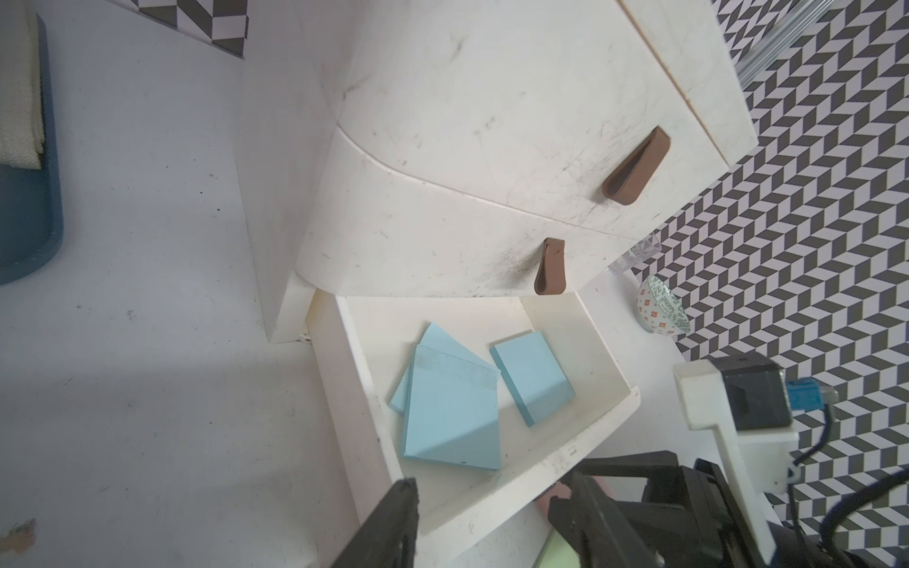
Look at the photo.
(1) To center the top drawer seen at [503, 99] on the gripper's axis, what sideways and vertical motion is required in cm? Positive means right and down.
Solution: [0.7, -9.8]
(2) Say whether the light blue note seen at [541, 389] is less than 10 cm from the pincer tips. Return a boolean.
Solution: False
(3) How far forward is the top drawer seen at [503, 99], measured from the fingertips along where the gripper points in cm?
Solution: 6.3
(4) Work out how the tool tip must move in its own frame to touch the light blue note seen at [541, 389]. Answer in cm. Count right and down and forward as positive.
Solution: [5.8, 12.3, 18.2]
